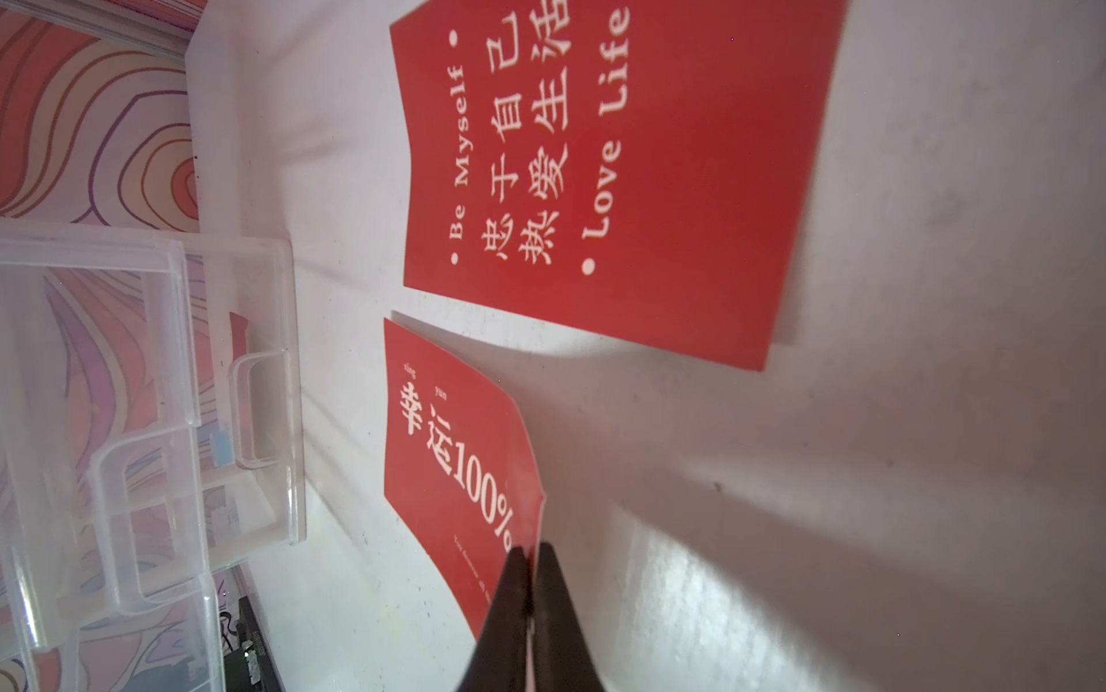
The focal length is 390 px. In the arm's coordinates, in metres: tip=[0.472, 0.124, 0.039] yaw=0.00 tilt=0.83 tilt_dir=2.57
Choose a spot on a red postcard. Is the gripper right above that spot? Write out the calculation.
Red postcard: at (612, 131)
Spot straight below the gripper: (596, 526)
Error right in the picture ≈ 0.007 m
Error up in the picture ≈ 0.101 m
Picture right, in the arm's axes = (cos(yaw), sin(yaw)) = (cos(0.00), sin(0.00)) = (1.000, 0.000)
Picture up, in the arm's axes = (-sin(yaw), cos(yaw)) = (0.000, 1.000)
Move = error right × picture right + error up × picture up = 0.007 × (1.000, 0.000) + 0.101 × (0.000, 1.000) = (0.007, 0.101) m
New position = tip + move = (0.472, 0.124) + (0.007, 0.101) = (0.479, 0.225) m
Distance to move = √(0.007² + 0.101²) = 0.101 m
Lined up (within 0.02 m)? 0.101 ≥ 0.02, so no
